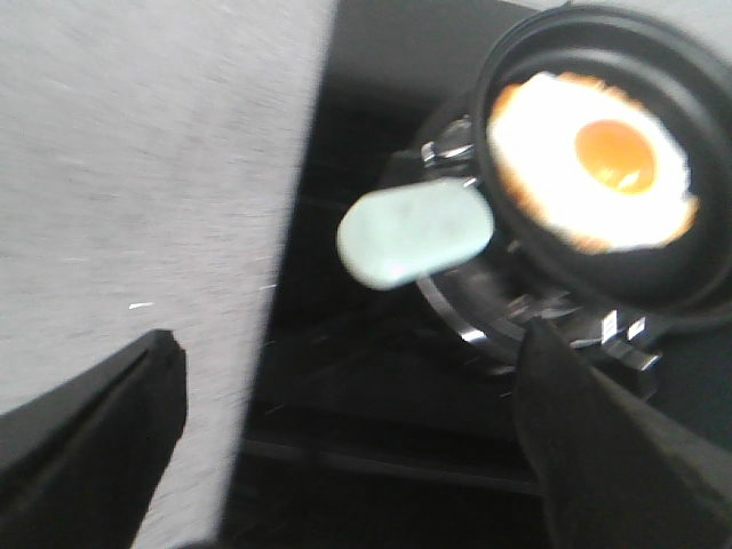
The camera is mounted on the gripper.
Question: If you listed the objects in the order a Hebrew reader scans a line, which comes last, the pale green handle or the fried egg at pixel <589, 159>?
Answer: the pale green handle

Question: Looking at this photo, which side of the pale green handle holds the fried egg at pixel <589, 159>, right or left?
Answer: right

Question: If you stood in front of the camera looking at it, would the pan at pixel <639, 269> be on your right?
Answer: no

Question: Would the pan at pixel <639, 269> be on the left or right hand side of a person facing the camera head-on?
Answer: left

